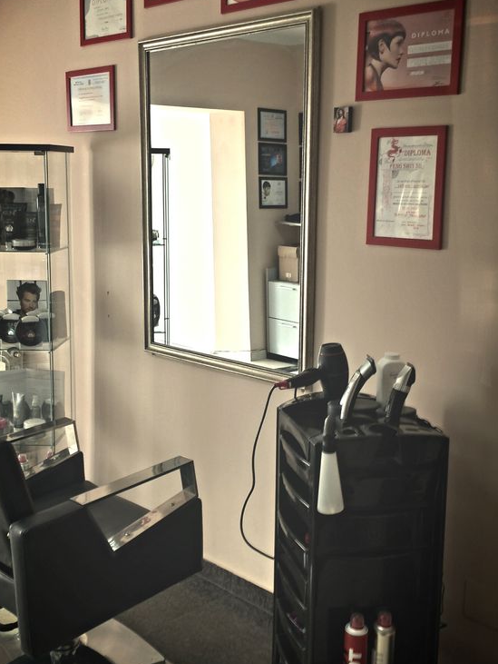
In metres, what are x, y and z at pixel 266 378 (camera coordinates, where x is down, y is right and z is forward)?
(0.16, 0.06, 2.77)

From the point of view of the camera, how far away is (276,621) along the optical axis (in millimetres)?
2402

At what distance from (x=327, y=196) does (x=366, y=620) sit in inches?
50.5

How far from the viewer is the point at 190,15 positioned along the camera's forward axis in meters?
2.84

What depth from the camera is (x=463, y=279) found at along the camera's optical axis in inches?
87.3

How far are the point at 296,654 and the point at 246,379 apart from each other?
3.27 ft

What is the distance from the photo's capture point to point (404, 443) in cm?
195

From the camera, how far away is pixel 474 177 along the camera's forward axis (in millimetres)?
2158

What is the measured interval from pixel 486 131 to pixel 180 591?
2042 mm

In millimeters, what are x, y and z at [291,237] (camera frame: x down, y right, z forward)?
(-320, 144, 2615)

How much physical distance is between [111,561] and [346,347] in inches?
38.9

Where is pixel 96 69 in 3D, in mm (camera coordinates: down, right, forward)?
(-1113, -646, 3223)

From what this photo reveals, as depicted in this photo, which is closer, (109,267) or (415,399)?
(415,399)

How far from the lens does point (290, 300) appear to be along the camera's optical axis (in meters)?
2.65

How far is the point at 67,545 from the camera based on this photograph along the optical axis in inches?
85.0

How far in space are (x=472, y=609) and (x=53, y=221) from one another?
2.20 m

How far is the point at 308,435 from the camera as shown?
207cm

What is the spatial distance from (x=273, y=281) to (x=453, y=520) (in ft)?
3.18

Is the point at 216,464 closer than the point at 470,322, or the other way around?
the point at 470,322

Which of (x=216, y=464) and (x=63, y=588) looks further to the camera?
(x=216, y=464)

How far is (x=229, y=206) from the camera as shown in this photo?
110 inches
